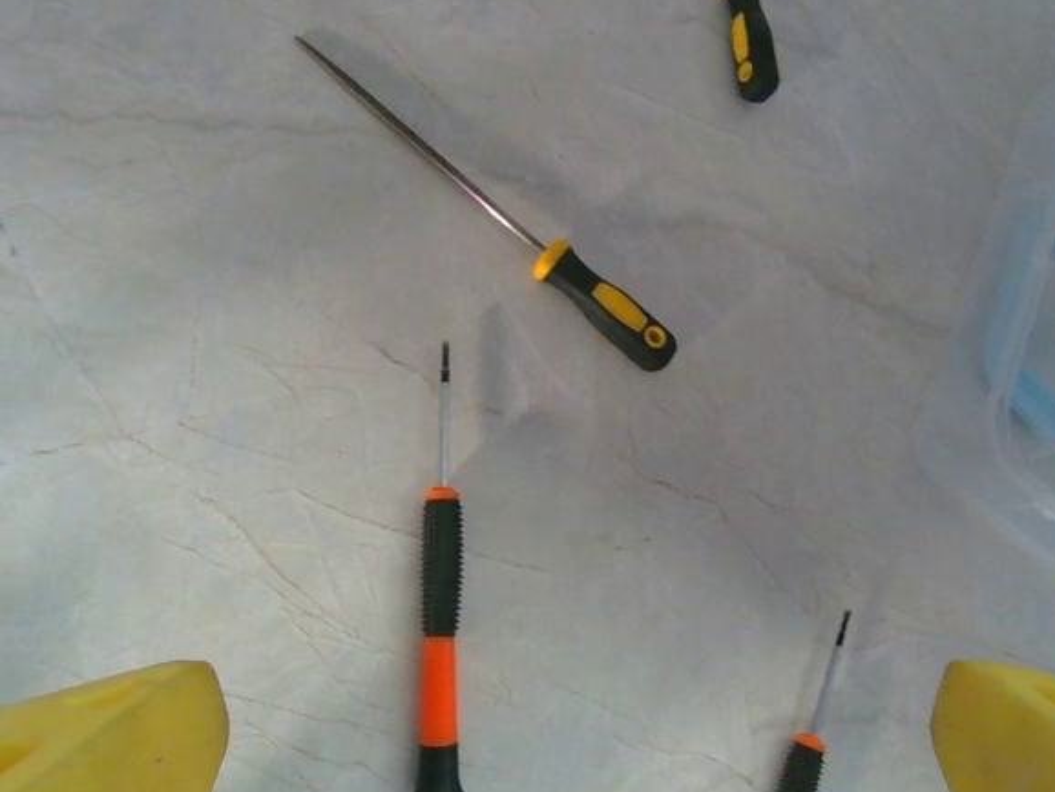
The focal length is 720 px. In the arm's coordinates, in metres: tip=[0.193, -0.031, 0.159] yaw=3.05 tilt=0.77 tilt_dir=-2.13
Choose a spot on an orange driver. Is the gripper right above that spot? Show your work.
Orange driver: pixel (438, 648)
Spot straight below the gripper: (393, 638)
Error right in the image ≈ 0.012 m
Error up in the image ≈ -0.003 m
Image right, in the arm's axes = (cos(yaw), sin(yaw)) = (cos(3.05), sin(3.05)) = (-0.996, 0.091)
Image up, in the arm's axes = (-sin(yaw), cos(yaw)) = (-0.091, -0.996)
Move = error right × image right + error up × image up = 0.012 × (-0.996, 0.091) + (-0.003) × (-0.091, -0.996) = (-0.012, 0.004) m
Target = tip + move = (0.193, -0.031) + (-0.012, 0.004) = (0.181, -0.027) m
Distance to move = √((-0.012)² + 0.004²) = 0.013 m
Lined up (within 0.02 m)? 0.013 < 0.02, so yes
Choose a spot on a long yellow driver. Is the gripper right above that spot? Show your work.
Long yellow driver: pixel (603, 311)
Spot straight below the gripper: (393, 638)
Error right in the image ≈ 0.067 m
Error up in the image ≈ 0.113 m
Image right, in the arm's axes = (cos(yaw), sin(yaw)) = (cos(3.05), sin(3.05)) = (-0.996, 0.091)
Image up, in the arm's axes = (-sin(yaw), cos(yaw)) = (-0.091, -0.996)
Move = error right × image right + error up × image up = 0.067 × (-0.996, 0.091) + 0.113 × (-0.091, -0.996) = (-0.077, -0.106) m
Target = tip + move = (0.193, -0.031) + (-0.077, -0.106) = (0.116, -0.137) m
Distance to move = √((-0.077)² + (-0.106)²) = 0.131 m
Lined up (within 0.02 m)? 0.131 ≥ 0.02, so no
